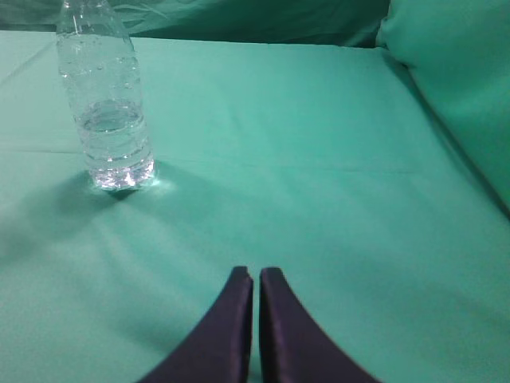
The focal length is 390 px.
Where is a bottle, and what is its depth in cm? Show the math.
Position in the image: (98, 63)
Endpoints: (68, 98), (140, 87)
Size in pixels = √((140 − 68)² + (98 − 87)²) = 73 px
Real size ≈ 5.7 cm
Depth = focal length × real size ÷ size in pixels = 390 × 5.7 ÷ 73 = 30.5 cm
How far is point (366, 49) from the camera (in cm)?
65.2
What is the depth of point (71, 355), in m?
0.240
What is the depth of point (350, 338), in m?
0.252
